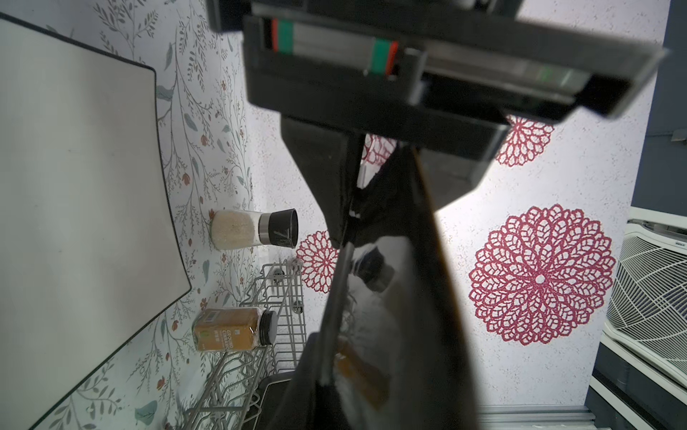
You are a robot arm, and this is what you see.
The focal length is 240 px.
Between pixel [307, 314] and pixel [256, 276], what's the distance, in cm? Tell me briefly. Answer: Just about 20.5 centimetres.
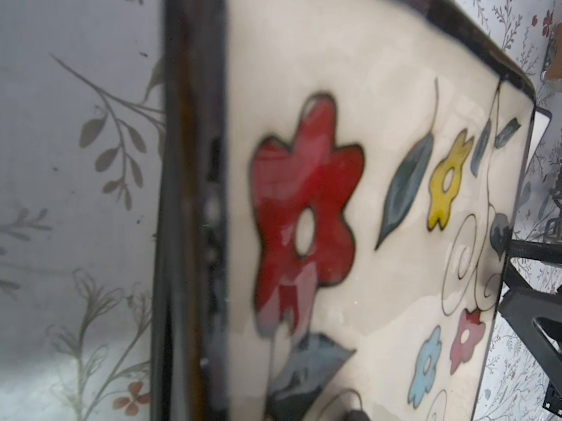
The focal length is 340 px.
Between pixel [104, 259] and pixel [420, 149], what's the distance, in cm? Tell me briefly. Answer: Just about 9.6 centimetres.
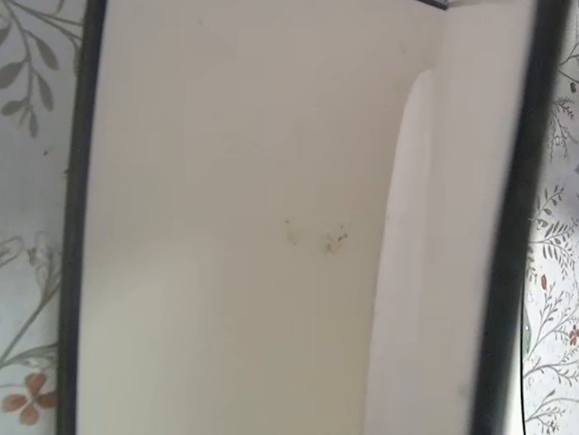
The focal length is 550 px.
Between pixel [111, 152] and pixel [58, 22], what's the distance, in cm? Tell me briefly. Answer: Just about 3.3 centimetres.
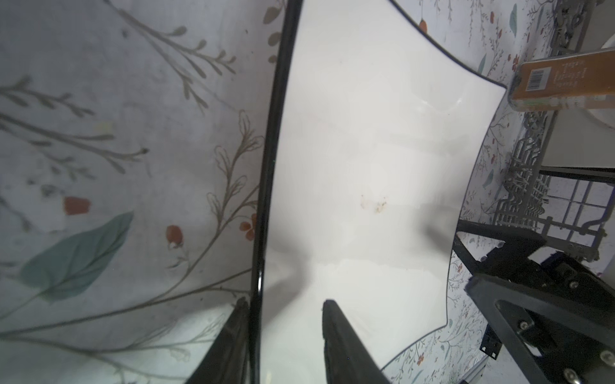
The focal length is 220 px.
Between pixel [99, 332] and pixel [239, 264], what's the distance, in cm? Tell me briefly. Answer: Just about 5.3 centimetres.
